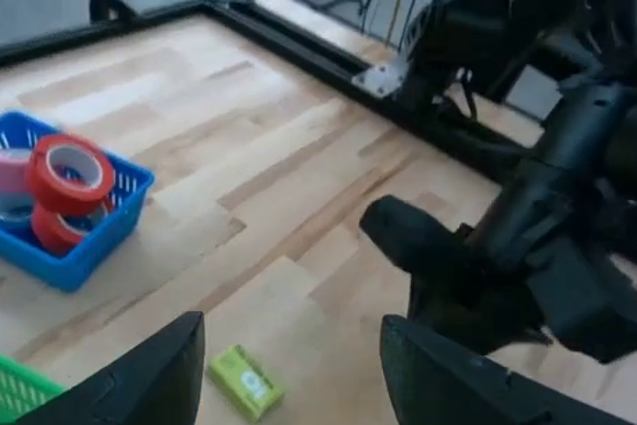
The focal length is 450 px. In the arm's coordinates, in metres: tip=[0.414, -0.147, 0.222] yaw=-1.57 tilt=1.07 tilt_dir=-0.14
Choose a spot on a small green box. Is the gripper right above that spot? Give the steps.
Small green box: at (253, 390)
Spot straight below the gripper: below the image
Error right in the image: about 0.038 m
Error up in the image: about 0.069 m
Image right, in the arm's axes = (cos(yaw), sin(yaw)) = (cos(-1.57), sin(-1.57)) = (0.001, -1.000)
Image up, in the arm's axes = (-sin(yaw), cos(yaw)) = (1.000, 0.001)
Move = error right * image right + error up * image up = 0.038 * (0.001, -1.000) + 0.069 * (1.000, 0.001) = (0.069, -0.038) m
Target = tip + move = (0.414, -0.147) + (0.069, -0.038) = (0.483, -0.185) m
Length of the move = sqrt(0.069^2 + (-0.038)^2) = 0.079 m
Lined up (within 0.02 m)? 0.079 >= 0.02, so no
